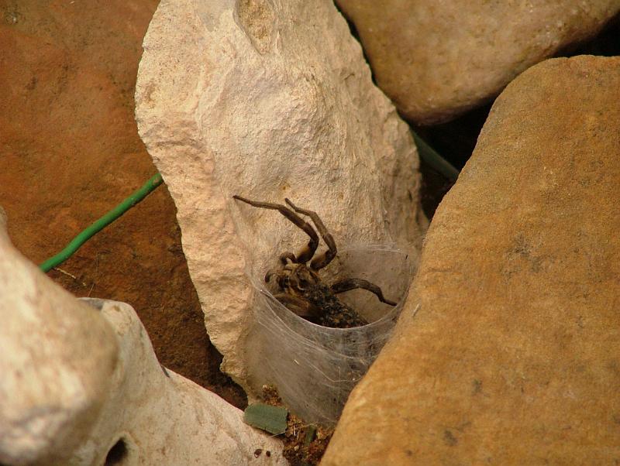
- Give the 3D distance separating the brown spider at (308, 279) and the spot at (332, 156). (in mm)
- Best guess: 30mm.
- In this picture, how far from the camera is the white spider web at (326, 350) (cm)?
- 21.0cm, roughly.
